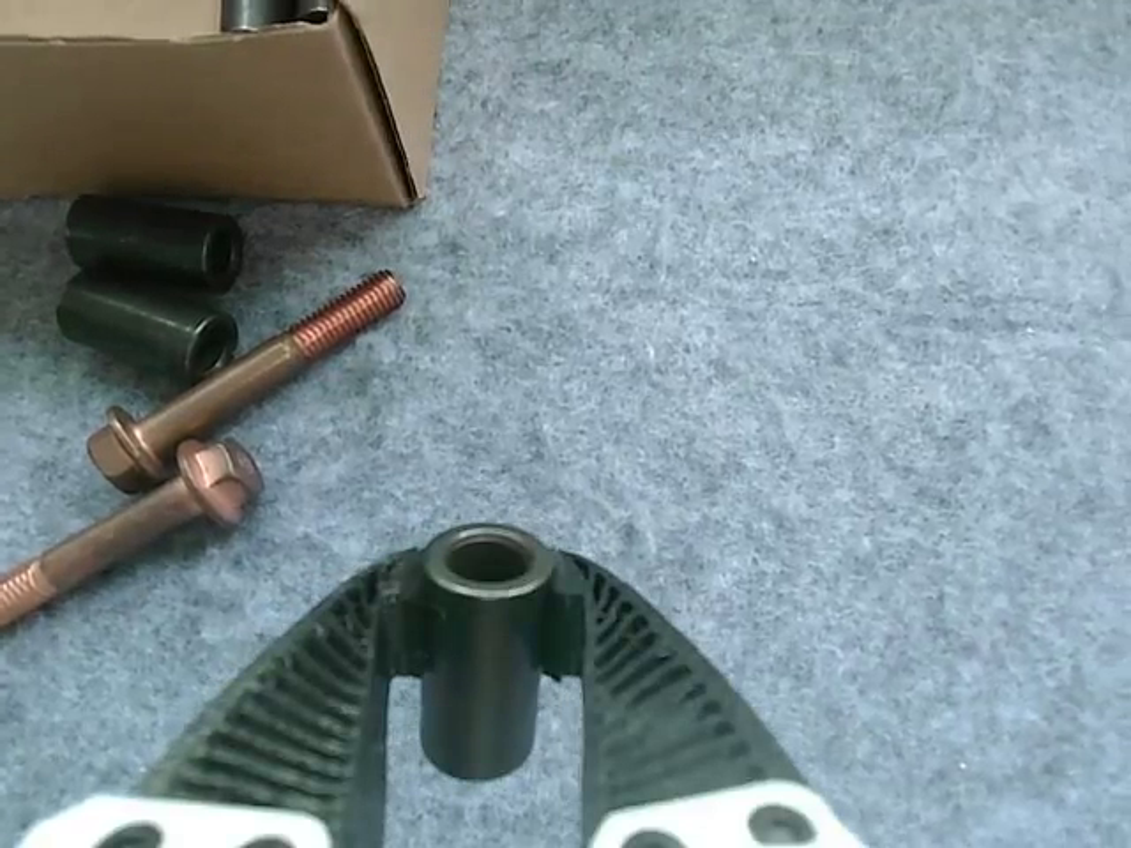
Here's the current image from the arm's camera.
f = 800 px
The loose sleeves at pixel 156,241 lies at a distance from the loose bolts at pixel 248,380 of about 3.9 centimetres.
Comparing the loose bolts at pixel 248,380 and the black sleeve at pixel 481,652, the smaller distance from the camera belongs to the black sleeve.
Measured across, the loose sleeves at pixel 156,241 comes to 1.6 centimetres.
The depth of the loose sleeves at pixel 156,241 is 18.2 centimetres.
